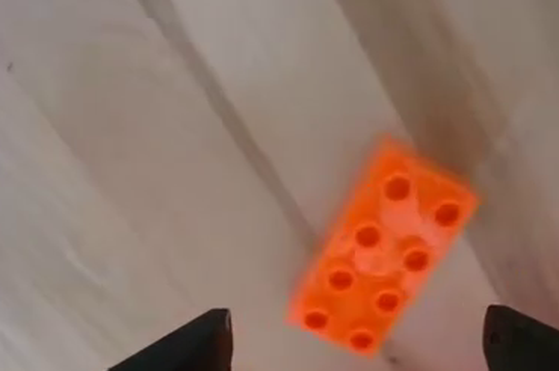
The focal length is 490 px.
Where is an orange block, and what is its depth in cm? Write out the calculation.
Position in the image: (381, 248)
Edge pixels: (335, 226), (426, 279)
Size in the image = √((426 - 335)² + (279 - 226)²) = 105 px
Real size ≈ 3.4 cm
Distance from the camera = focal length · real size / size in the image = 490 · 3.4 / 105 = 15.9 cm
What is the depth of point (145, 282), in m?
0.178
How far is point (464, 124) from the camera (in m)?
0.151
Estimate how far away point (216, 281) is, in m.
0.177
